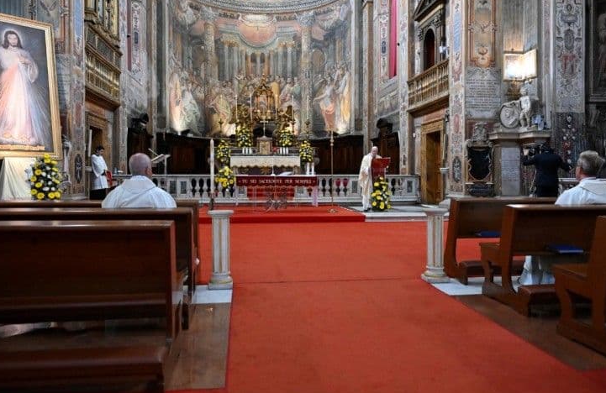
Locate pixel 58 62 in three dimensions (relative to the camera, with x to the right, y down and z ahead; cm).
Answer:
(-541, -296, 1098)

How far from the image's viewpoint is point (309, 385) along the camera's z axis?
2711mm

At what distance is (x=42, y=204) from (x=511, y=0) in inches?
478

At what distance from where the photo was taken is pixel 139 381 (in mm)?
2557

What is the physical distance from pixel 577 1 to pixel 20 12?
12622mm

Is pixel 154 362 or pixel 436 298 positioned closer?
pixel 154 362

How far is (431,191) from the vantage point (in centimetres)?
1617

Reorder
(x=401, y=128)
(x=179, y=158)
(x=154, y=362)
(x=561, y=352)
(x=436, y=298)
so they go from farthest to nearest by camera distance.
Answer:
(x=179, y=158)
(x=401, y=128)
(x=436, y=298)
(x=561, y=352)
(x=154, y=362)

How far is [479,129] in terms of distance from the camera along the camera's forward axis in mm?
12335

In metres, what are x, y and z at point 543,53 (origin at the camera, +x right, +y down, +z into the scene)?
(5.74, -3.42, 11.93)

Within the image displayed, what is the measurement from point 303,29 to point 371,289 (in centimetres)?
2174

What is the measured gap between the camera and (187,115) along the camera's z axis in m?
22.6

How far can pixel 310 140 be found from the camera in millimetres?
23681

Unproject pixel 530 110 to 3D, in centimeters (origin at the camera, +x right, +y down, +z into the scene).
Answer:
(536, -203, 1175)

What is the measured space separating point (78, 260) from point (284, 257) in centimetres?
412

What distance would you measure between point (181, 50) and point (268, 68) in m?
4.56

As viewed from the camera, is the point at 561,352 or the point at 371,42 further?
the point at 371,42

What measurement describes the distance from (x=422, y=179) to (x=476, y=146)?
4.23m

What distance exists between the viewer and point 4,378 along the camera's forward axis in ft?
7.88

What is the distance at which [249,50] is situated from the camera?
24.9 m

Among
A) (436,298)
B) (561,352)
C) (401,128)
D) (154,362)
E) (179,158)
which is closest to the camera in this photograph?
(154,362)

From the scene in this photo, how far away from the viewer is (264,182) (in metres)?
12.8
